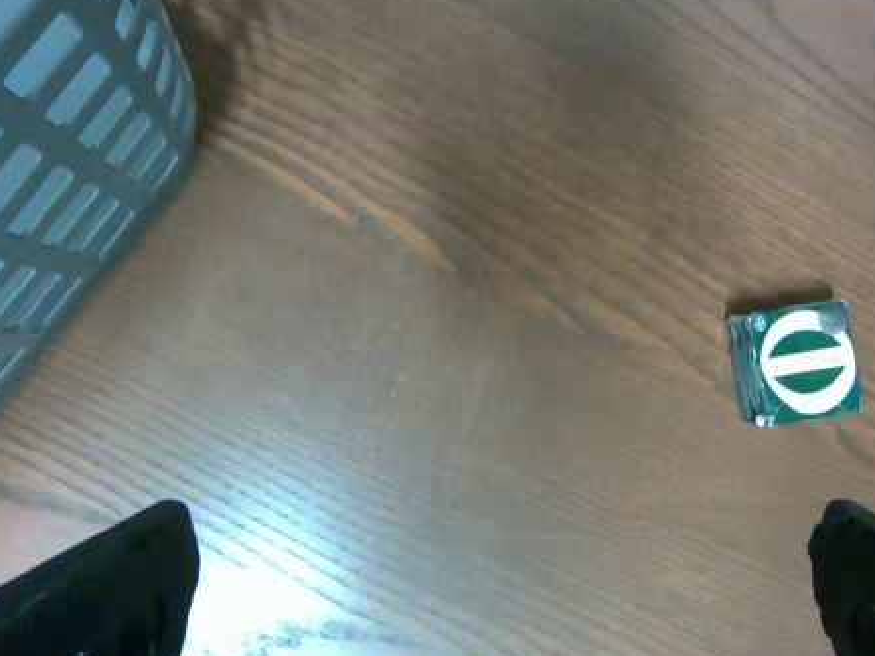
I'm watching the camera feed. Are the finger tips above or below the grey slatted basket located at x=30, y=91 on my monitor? below
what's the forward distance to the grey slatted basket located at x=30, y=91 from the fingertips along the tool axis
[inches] approx. 4.4 in
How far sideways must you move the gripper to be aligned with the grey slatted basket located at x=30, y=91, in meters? 0.127 m left
